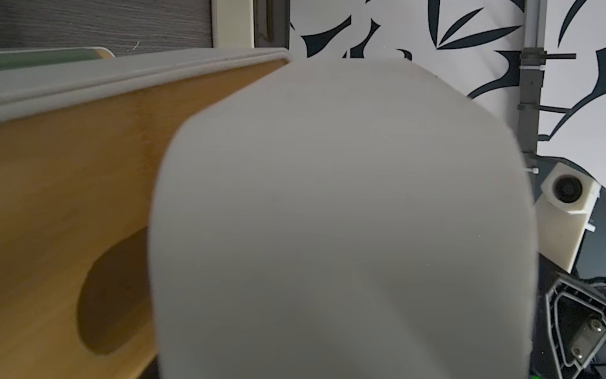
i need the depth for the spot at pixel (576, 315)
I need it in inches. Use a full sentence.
The spot at pixel (576, 315) appears at a camera distance of 10.5 inches.
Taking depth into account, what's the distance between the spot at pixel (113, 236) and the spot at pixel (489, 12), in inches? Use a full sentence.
The direct distance between the spot at pixel (113, 236) and the spot at pixel (489, 12) works out to 27.6 inches.
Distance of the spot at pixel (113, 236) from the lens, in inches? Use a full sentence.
Along the camera's viewing axis, the spot at pixel (113, 236) is 4.8 inches out.
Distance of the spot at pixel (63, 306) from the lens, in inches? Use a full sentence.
The spot at pixel (63, 306) is at a depth of 4.4 inches.
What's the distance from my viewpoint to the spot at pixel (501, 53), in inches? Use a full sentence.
Relative to the camera, the spot at pixel (501, 53) sits at a depth of 25.2 inches.
